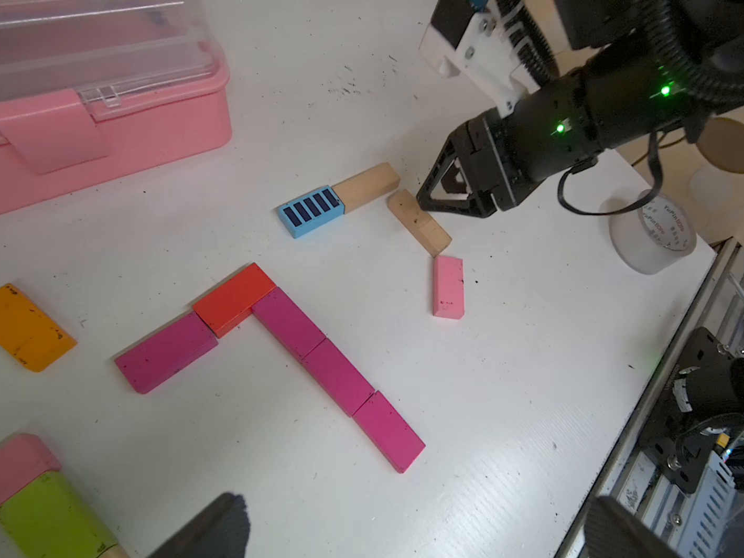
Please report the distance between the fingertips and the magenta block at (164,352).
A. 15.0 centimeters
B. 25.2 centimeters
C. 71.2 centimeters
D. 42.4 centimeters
B
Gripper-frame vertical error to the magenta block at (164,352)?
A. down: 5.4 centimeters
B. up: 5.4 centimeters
A
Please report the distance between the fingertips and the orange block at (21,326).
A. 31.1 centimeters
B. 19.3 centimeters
A
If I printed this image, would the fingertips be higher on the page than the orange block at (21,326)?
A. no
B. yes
A
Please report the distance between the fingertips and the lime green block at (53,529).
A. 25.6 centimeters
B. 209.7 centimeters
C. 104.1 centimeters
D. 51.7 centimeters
A
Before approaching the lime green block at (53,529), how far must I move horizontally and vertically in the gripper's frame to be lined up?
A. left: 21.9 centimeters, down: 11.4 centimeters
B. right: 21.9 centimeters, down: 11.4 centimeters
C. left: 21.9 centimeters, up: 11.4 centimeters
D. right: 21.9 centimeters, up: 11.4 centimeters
A
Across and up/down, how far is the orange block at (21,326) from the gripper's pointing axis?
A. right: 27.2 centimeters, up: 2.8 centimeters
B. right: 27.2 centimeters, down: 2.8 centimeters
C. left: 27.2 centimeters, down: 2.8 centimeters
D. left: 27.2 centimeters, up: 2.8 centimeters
C
